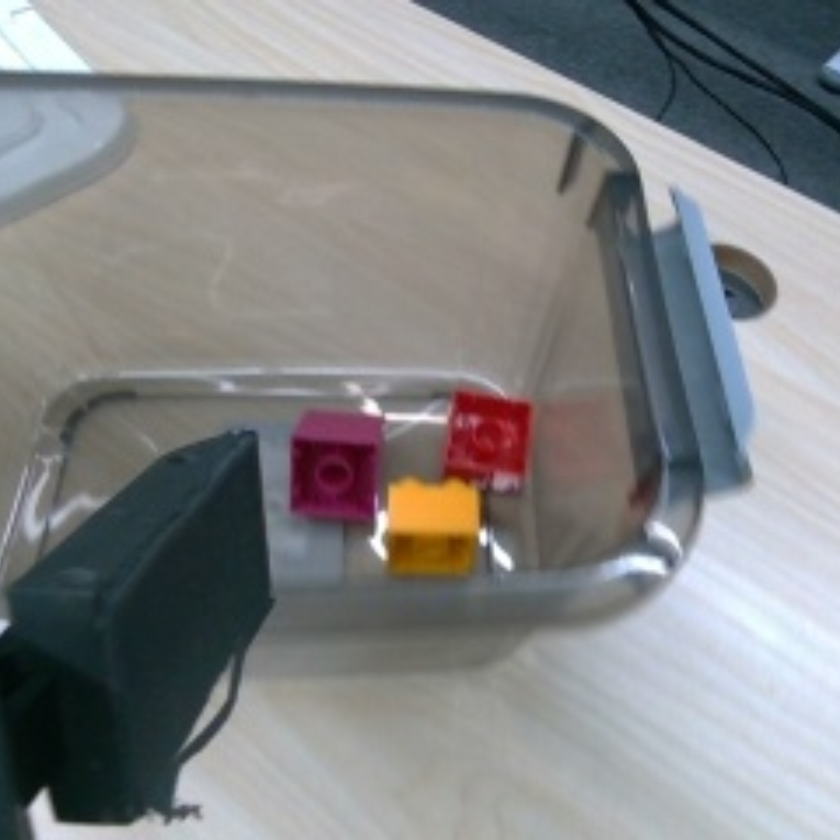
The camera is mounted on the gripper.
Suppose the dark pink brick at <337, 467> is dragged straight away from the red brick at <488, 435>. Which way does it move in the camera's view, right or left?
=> Left.
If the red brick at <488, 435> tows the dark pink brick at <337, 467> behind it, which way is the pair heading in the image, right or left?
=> Right.
